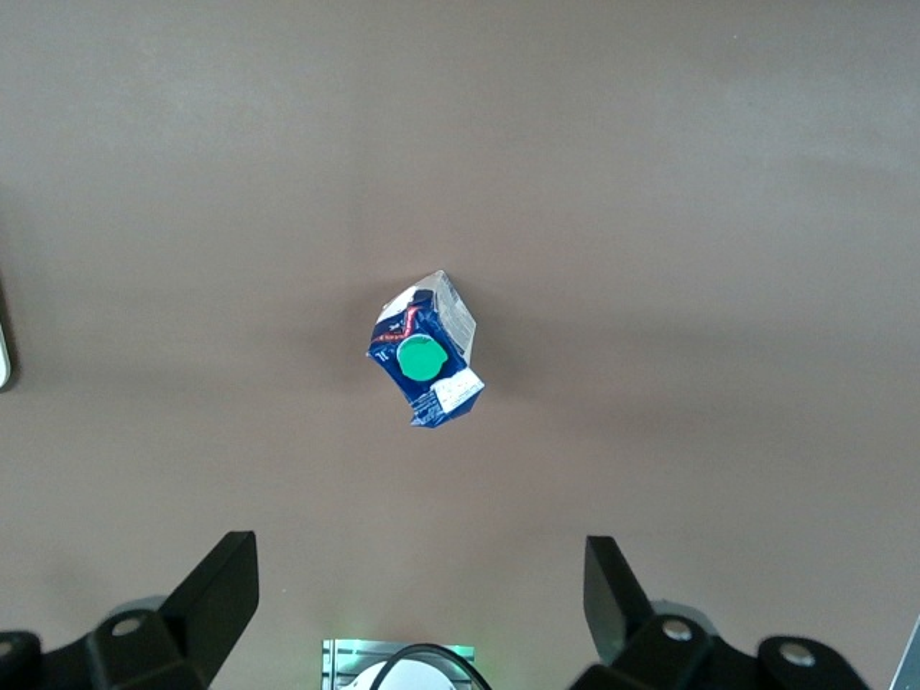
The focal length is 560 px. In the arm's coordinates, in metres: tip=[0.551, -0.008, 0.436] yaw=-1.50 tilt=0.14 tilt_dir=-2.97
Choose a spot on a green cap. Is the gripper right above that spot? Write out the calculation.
Green cap: pixel (420, 355)
Going straight down, the gripper lands at: (439, 348)
Offset right in the picture ≈ -0.013 m
Offset up in the picture ≈ -0.005 m
Picture right, in the arm's axes = (cos(yaw), sin(yaw)) = (cos(-1.50), sin(-1.50)) = (0.071, -0.997)
Picture up, in the arm's axes = (-sin(yaw), cos(yaw)) = (0.997, 0.071)
Move = offset right · picture right + offset up · picture up = -0.013 · (0.071, -0.997) + (-0.005) · (0.997, 0.071) = (-0.006, 0.013) m
Target = tip + move = (0.551, -0.008) + (-0.006, 0.013) = (0.545, 0.005) m
Distance to move = √((-0.006)² + 0.013²) = 0.014 m
Lined up (within 0.02 m)? 0.014 < 0.02, so yes
